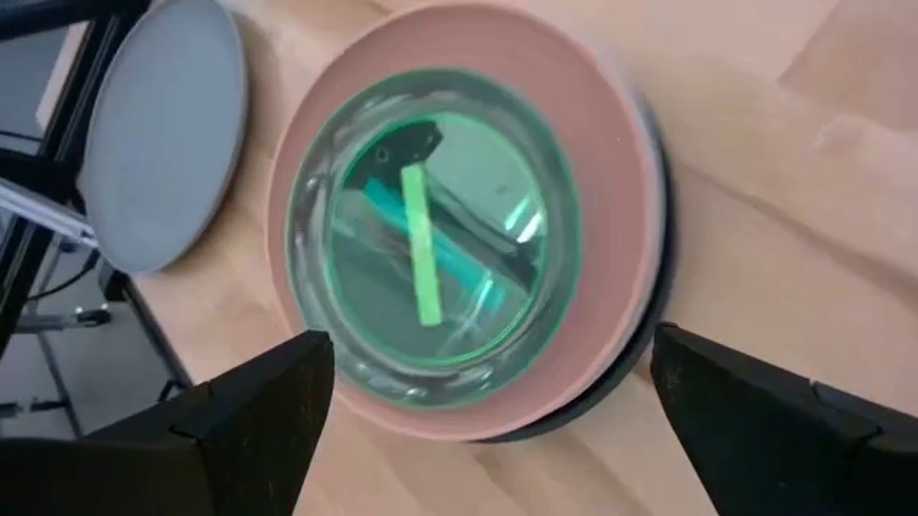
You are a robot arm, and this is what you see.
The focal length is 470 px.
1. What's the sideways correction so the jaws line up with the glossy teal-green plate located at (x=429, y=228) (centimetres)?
For the glossy teal-green plate located at (x=429, y=228): 2.3 centimetres to the left.
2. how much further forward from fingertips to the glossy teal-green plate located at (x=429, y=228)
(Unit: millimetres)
Approx. 119 millimetres.
